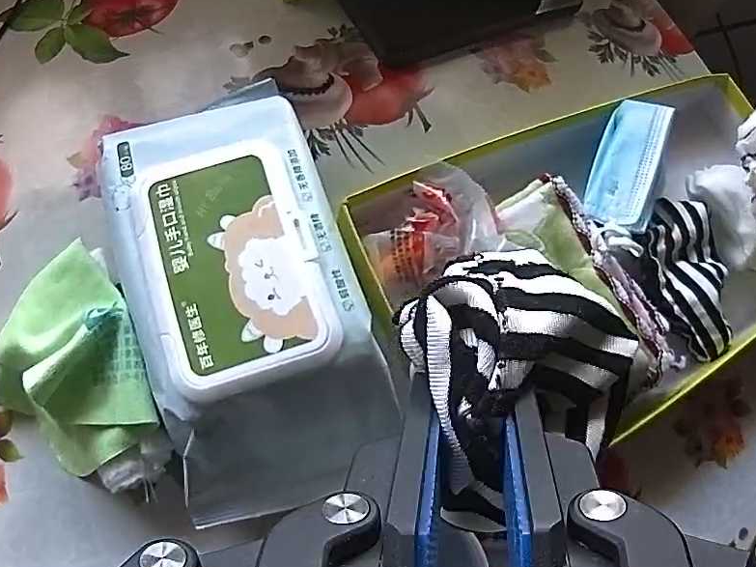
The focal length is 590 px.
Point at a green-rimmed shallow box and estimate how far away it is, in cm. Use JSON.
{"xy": [527, 146], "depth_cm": 31.2}
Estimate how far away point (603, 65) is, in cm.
39.1
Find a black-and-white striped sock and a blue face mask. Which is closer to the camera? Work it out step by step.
Black-and-white striped sock: pixel (518, 337), depth ≈ 11.2 cm
Blue face mask: pixel (629, 163), depth ≈ 30.0 cm
Comparison: 11.2 < 30.0
Closer to the camera: black-and-white striped sock
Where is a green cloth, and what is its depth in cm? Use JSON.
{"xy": [73, 366], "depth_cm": 19.8}
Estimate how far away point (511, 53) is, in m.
0.371
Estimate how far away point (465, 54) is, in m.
0.360
